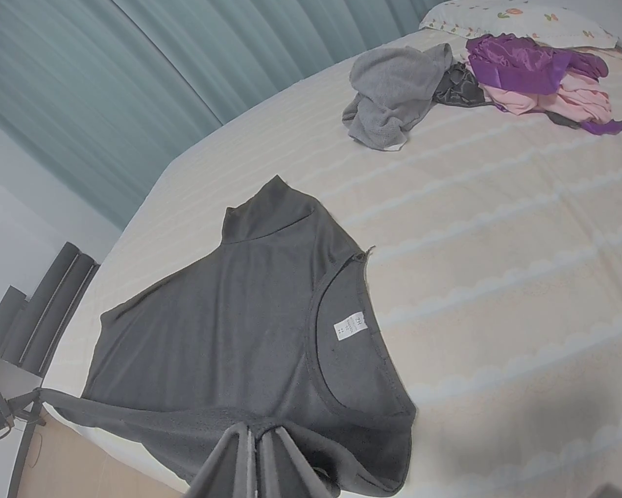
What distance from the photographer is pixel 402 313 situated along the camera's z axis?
238 mm

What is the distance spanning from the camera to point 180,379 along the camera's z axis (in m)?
0.273

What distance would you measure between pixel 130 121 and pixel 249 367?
2011 millimetres

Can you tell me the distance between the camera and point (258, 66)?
130.7 centimetres

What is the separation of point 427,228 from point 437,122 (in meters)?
0.250

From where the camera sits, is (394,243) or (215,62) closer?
(394,243)

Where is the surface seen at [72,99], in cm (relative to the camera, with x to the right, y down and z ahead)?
(-161.8, -121.0, 122.7)

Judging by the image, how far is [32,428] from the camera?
928mm

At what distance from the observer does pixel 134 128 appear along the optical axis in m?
1.500

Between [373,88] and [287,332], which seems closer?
[287,332]

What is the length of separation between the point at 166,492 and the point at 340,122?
3.950ft

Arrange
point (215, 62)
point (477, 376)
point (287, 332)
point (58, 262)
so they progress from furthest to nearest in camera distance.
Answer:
point (58, 262), point (215, 62), point (287, 332), point (477, 376)

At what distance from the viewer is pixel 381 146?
0.418 metres

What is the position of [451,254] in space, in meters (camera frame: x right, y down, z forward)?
(0.146, 0.001, 0.259)

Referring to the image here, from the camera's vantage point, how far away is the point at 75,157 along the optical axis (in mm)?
1570

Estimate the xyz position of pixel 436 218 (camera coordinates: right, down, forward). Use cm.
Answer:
(14.6, -3.7, 29.4)

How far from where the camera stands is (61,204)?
5.421ft

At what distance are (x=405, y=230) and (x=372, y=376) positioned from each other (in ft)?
0.562

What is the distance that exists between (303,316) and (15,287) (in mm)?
2541

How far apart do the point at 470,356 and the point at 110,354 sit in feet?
1.941

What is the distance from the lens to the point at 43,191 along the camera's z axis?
1.503 meters

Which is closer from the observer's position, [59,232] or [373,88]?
[373,88]

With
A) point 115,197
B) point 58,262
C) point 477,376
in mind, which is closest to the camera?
point 477,376
